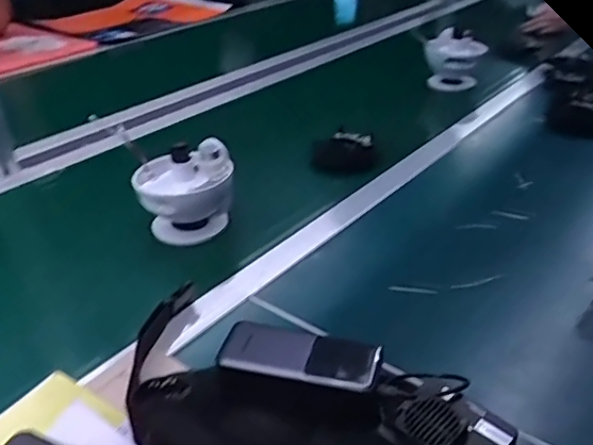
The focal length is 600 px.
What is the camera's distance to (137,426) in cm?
45.3

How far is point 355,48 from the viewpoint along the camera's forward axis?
1.592 metres

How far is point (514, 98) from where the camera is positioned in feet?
3.986

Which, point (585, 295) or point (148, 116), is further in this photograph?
point (148, 116)

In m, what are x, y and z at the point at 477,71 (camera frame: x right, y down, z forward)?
(0.374, -0.312, 1.235)

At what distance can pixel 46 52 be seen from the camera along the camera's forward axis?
1.423m

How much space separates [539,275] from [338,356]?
41.0 centimetres

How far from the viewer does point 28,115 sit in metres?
1.695

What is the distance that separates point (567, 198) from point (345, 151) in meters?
0.320

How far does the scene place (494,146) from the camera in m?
0.974

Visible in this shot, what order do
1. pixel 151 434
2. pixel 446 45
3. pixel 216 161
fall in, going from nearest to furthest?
pixel 151 434 → pixel 216 161 → pixel 446 45

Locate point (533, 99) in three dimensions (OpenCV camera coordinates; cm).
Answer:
(47.7, -24.7, 119.9)

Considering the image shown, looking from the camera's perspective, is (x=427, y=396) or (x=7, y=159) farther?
(x=7, y=159)

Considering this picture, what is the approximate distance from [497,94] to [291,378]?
3.159 feet

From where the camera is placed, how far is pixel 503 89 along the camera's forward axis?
127.5 centimetres

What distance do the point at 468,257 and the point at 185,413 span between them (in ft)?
1.458

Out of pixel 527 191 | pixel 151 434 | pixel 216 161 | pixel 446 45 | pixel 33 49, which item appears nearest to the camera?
pixel 151 434

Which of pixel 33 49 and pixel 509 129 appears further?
pixel 33 49

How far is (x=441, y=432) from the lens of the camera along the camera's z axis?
420 millimetres

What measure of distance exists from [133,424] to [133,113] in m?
1.195

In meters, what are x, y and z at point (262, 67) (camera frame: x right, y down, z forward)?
(-0.084, -0.383, 1.477)

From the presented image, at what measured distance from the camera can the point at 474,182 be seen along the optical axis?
874mm

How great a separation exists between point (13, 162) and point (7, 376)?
30.3 cm
